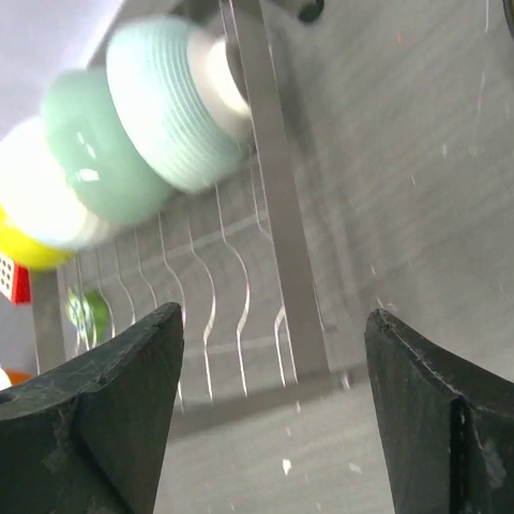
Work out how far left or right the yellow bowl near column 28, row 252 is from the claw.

22.1 centimetres left

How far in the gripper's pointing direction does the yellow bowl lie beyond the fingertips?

18.7 centimetres

